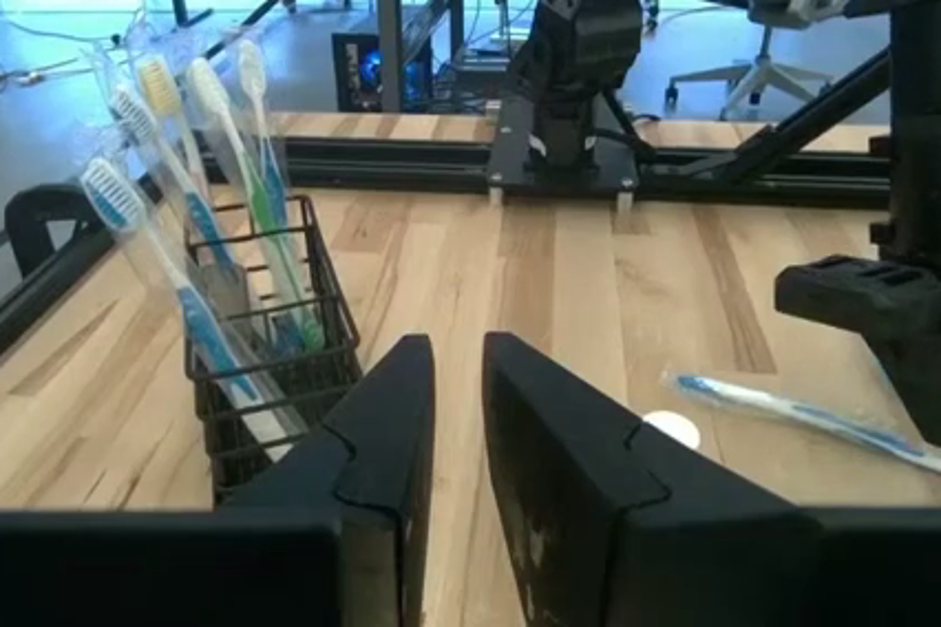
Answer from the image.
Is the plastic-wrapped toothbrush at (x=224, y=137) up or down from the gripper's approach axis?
Down.
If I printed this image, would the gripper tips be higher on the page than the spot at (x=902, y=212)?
No.
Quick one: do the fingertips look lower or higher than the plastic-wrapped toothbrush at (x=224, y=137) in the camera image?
Lower.
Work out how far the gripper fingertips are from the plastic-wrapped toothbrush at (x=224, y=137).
Approximately 30.8 cm.
